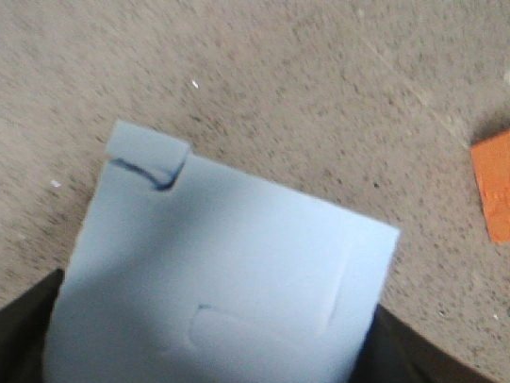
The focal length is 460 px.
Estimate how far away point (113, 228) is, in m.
0.092
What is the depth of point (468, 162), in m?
0.295
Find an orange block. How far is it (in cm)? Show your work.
Location: (489, 153)
Edge pixels: (490, 139), (490, 238)
Size in the image = 238 − 139 = 99 px
Actual size ≈ 6.0 cm
Distance = focal length × actual size / size in the image = 460 × 6.0 / 99 = 27.9 cm
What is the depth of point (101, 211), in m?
0.092
